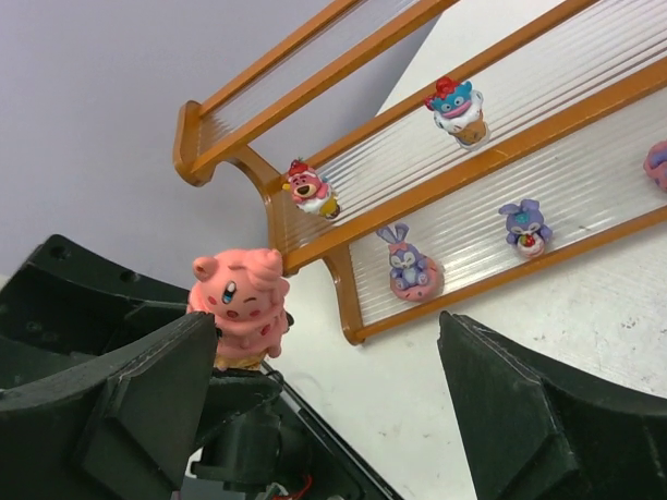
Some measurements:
Depth reading at point (x=611, y=168)? (in cm) Answer in a sentence. Along the camera's viewing axis, point (x=611, y=168) is 47.3 cm out.
Find the depth of point (x=26, y=80). (in cm) Answer in a sentence. From the lens, point (x=26, y=80) is about 45.7 cm away.
Does the camera see point (x=320, y=220) at a greater distance than point (x=330, y=281)? Write 1 for yes and 0 for no. 0
Taking point (x=456, y=468) as the closer one, how much farther is point (x=355, y=100)? (in cm) Answer in a sentence. Relative to the camera, point (x=355, y=100) is deeper than point (x=456, y=468) by 33.0 cm.
Depth to point (x=497, y=85), please. (in cm) Answer in a sentence. The estimated depth of point (x=497, y=85) from the camera is 42.1 cm.
